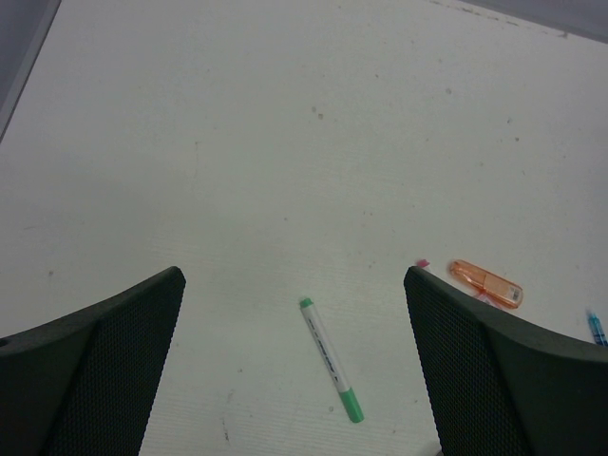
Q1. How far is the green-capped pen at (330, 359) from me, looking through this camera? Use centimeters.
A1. 35.1 centimeters

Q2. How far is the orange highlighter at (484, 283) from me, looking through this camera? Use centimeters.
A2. 39.8 centimeters

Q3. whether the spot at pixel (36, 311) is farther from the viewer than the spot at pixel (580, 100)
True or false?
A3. False

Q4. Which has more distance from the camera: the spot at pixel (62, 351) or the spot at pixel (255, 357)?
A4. The spot at pixel (255, 357)

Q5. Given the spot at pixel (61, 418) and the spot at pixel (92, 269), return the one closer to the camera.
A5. The spot at pixel (61, 418)

